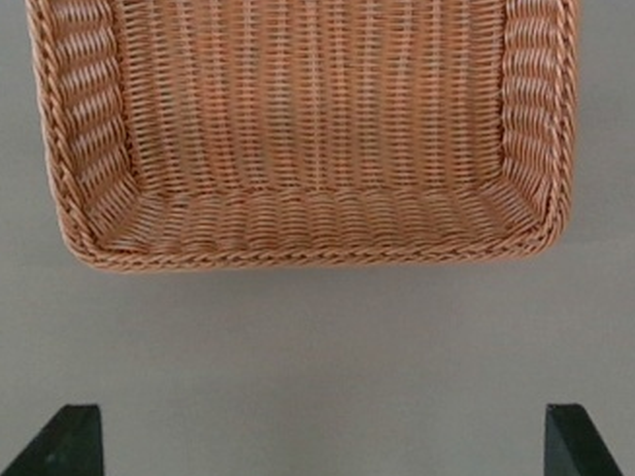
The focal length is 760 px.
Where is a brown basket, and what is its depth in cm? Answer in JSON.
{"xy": [292, 74], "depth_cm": 53.4}
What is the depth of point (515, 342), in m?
0.596
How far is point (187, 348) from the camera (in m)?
0.581
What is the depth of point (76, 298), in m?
0.567
